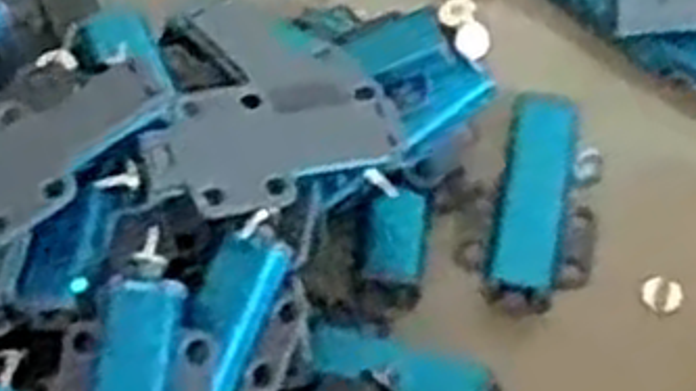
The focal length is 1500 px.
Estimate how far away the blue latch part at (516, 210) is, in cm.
48.6
